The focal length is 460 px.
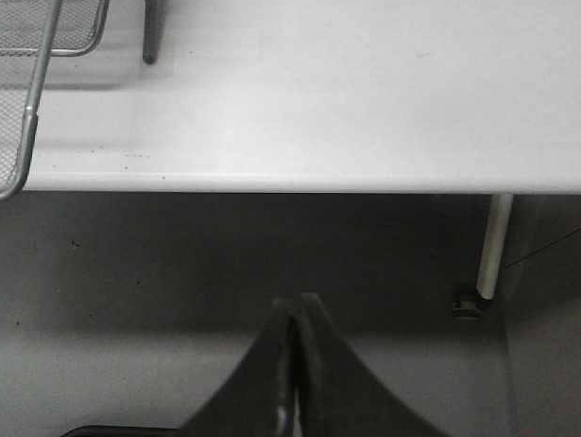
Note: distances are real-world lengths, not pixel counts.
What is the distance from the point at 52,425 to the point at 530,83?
1.14 m

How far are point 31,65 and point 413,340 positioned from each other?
3.137 ft

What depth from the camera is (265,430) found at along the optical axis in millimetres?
63

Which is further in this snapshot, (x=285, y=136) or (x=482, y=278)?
(x=482, y=278)

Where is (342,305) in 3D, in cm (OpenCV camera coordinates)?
(12.5, 20.8, 112.8)

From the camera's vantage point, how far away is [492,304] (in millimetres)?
1080

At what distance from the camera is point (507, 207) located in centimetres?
86.4

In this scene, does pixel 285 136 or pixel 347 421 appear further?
pixel 285 136

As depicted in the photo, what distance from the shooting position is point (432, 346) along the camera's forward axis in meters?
1.09

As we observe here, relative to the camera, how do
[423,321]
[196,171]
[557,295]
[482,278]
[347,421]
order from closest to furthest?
[347,421] → [196,171] → [557,295] → [482,278] → [423,321]

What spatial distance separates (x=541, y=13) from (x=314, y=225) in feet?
2.63

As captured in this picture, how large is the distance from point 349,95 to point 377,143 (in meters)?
0.05

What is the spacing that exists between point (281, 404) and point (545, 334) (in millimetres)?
845

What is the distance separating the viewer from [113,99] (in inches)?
15.79

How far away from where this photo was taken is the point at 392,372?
1080 millimetres

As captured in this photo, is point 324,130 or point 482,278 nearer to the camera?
point 324,130

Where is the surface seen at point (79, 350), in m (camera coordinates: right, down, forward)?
(-0.496, 0.310, 1.113)

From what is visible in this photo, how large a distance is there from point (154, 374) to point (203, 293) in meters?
0.21

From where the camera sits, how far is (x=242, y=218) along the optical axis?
119.1cm

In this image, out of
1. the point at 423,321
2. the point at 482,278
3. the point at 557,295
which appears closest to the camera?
the point at 557,295

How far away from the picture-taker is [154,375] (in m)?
1.09

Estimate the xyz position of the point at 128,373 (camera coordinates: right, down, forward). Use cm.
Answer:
(-37.6, 35.7, 109.5)

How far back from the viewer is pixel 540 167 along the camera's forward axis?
0.38 m
